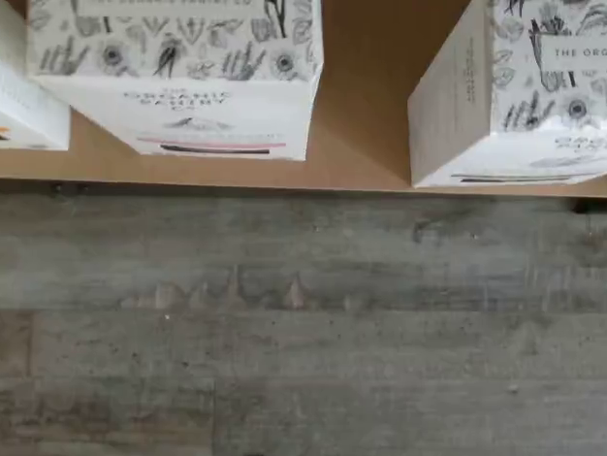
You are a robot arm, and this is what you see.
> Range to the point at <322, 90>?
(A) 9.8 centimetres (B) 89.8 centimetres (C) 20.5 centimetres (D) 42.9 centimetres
(D)
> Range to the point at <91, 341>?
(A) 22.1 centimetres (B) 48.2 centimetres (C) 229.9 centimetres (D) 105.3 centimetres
(B)
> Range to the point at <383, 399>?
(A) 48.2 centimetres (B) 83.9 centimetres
(A)
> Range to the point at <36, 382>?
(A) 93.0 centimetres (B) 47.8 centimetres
(B)
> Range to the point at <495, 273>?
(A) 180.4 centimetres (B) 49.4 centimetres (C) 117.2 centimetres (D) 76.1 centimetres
(B)
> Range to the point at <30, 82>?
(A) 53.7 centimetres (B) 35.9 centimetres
(B)
